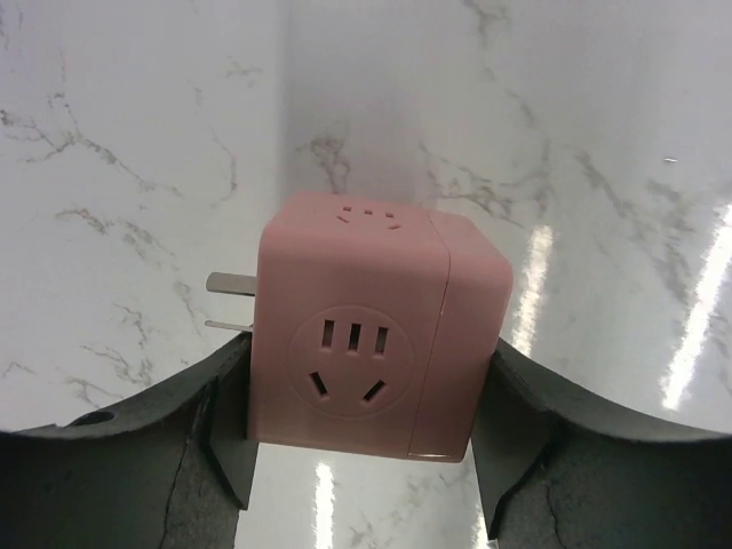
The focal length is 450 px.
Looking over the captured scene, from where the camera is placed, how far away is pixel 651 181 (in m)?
0.167

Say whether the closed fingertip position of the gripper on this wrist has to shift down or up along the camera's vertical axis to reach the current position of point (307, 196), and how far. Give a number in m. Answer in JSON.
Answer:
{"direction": "up", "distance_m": 0.045}

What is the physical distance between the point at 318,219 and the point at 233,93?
0.256ft

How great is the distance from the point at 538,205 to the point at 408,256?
9.1cm

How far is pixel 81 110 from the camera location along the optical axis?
0.545ft

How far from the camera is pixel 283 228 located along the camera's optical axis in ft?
0.339

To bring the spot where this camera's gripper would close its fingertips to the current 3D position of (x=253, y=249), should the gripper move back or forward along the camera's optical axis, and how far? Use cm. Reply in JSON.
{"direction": "forward", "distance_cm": 3.3}

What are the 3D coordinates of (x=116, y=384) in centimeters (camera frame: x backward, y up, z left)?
(-20.6, -5.0, 11.9)

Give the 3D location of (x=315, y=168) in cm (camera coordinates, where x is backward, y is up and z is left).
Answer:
(-17.0, 4.1, 2.2)

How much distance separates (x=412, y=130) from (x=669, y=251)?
0.112 m

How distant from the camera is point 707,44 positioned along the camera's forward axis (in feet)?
0.496

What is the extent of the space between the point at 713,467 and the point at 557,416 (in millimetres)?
30

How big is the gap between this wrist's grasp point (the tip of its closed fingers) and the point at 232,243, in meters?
0.071

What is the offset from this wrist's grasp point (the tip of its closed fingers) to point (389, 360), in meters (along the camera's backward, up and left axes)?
(0.040, -0.002, -0.006)

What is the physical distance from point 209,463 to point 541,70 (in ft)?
0.517

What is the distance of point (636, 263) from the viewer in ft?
0.583

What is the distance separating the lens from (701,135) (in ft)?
0.527

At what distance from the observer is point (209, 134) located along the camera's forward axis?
0.549 feet

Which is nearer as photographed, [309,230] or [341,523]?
[309,230]

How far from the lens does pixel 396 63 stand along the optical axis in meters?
0.157

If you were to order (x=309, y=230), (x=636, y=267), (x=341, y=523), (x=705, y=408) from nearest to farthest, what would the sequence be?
(x=309, y=230) < (x=636, y=267) < (x=705, y=408) < (x=341, y=523)

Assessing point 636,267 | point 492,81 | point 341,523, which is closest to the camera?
point 492,81

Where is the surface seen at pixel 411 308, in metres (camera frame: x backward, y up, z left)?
(-0.105, -0.007, -0.009)

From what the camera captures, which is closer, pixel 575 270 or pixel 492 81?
pixel 492 81

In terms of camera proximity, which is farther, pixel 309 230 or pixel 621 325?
pixel 621 325

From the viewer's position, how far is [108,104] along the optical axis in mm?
165

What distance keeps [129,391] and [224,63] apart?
0.496 ft
